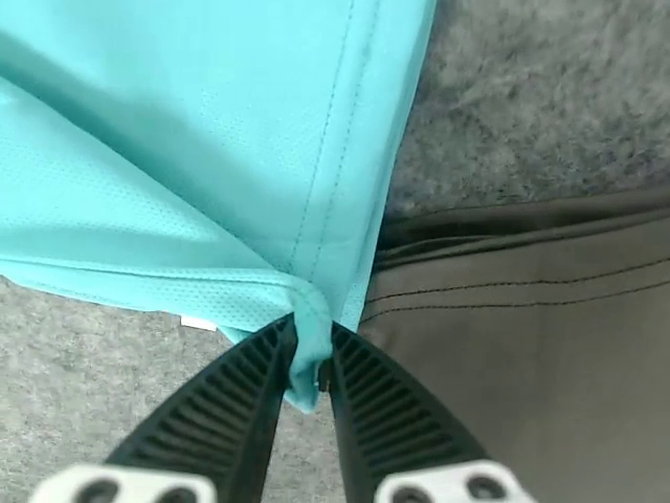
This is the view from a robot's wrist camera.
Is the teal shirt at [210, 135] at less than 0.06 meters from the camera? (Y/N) N.
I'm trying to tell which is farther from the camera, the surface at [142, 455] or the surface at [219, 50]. The surface at [219, 50] sits farther back.
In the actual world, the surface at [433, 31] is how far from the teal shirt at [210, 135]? Approximately 0.072 meters.
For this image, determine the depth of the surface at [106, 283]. 0.150 meters.
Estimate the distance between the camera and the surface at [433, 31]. The depth is 0.137 meters.
